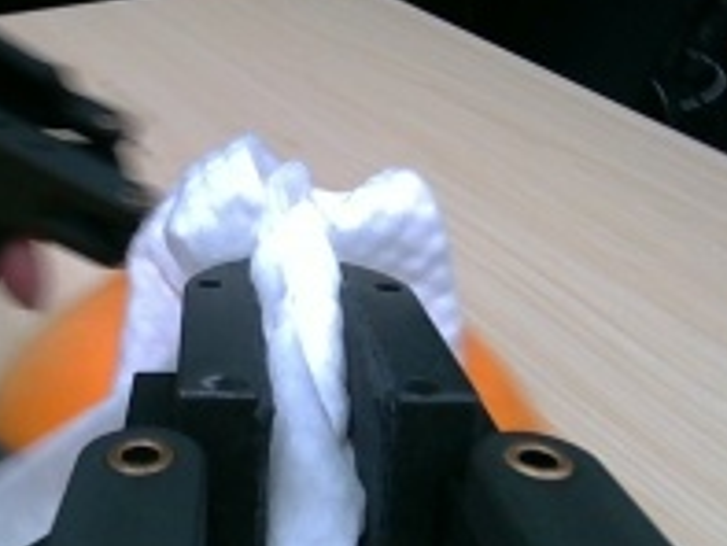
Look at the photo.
what is distance of the tissue seen at 297,249 to the camera
Reply in plain English. Depth: 0.099 metres.
Could you estimate how far the spot at 610,429 is from the camera? Reply in plain English. Depth: 0.325 metres.
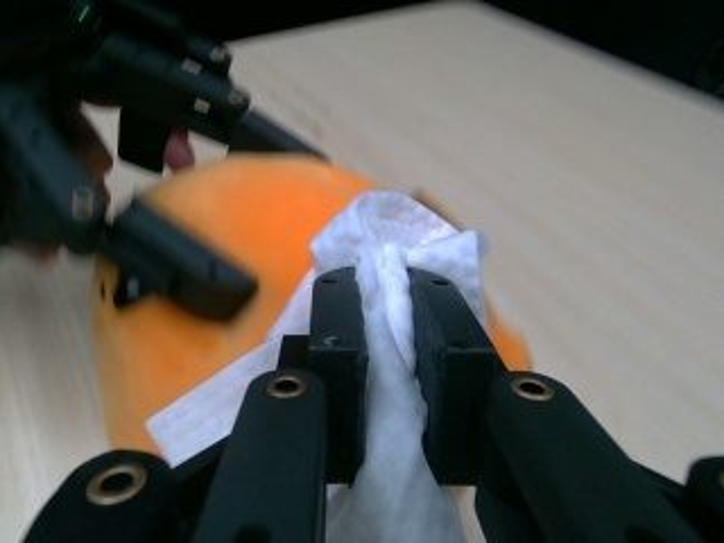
what is distance of the wipe seen at 394,256 to the camera
Reply in plain English. Depth: 0.109 metres.
Could you estimate how far the spot at 478,177 is from the camera? Reply in plain English. Depth: 0.351 metres.
